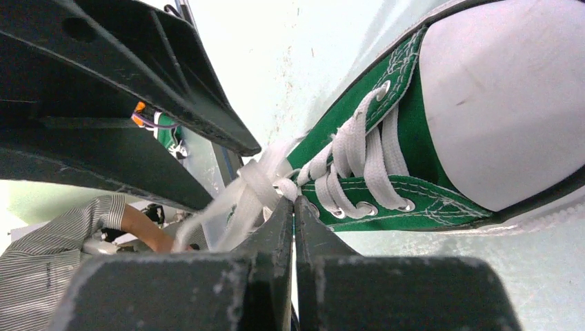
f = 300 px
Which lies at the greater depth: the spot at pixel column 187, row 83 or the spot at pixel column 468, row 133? the spot at pixel column 187, row 83
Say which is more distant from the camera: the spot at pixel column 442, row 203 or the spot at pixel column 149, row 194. the spot at pixel column 149, row 194
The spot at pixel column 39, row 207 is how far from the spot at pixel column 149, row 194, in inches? 83.9 inches
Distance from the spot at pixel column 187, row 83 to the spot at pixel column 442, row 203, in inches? 4.9 inches
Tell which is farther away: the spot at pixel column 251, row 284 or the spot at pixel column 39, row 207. the spot at pixel column 39, row 207
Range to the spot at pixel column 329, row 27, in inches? 8.2 inches
